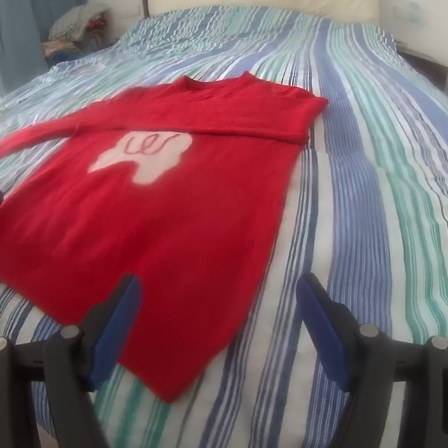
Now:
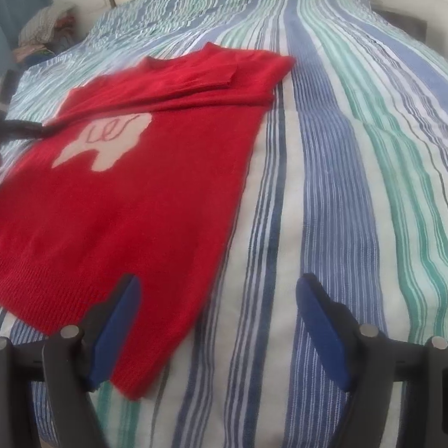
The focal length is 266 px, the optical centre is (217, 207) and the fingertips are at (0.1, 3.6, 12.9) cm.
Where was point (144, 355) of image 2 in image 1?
[181, 362]
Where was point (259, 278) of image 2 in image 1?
[291, 301]
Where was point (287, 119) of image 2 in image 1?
[319, 161]
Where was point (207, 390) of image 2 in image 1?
[236, 397]
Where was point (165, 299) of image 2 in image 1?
[206, 313]
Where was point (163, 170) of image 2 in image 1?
[205, 193]
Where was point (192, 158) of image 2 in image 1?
[233, 186]
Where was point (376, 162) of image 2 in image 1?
[394, 209]
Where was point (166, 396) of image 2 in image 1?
[198, 401]
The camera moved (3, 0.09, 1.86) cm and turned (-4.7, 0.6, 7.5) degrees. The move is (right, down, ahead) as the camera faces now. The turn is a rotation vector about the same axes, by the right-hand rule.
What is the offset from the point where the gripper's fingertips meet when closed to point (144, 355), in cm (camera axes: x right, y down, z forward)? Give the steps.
In image 1: (181, 362)
Lens distortion: too large to triangulate
Depth by eye ≈ 12.8 cm
Right of the camera ≈ -4.1 cm
Down from the camera ≈ 8.3 cm
Offset = (right, down, depth) - fingertips = (-4.1, 8.3, 12.8) - (0.1, 3.6, 12.9) = (-4.2, 4.7, -0.1) cm
Between the fingers? no
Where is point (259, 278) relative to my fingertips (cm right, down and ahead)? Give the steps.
In image 1: (291, 301)
Lens distortion: too large to triangulate
Depth by eye ≈ 15.0 cm
Right of the camera ≈ 2.5 cm
Down from the camera ≈ 4.1 cm
Offset = (right, down, depth) - fingertips = (2.5, 4.1, 15.0) - (0.1, 3.6, 12.9) = (2.4, 0.5, 2.1) cm
Between the fingers? no
